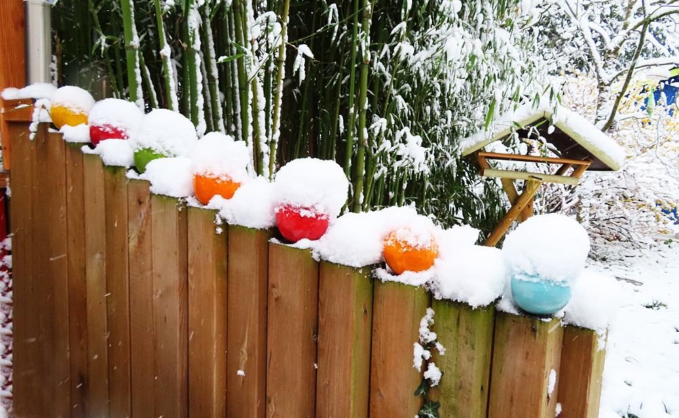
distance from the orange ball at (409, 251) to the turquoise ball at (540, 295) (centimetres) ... 27.9
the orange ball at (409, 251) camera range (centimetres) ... 119.3
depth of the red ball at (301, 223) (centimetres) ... 133.7
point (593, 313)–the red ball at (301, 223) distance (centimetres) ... 66.9
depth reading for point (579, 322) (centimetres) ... 112.1
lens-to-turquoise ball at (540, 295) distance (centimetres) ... 106.3
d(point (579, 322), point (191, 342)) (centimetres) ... 109.3
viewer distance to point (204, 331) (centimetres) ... 160.3
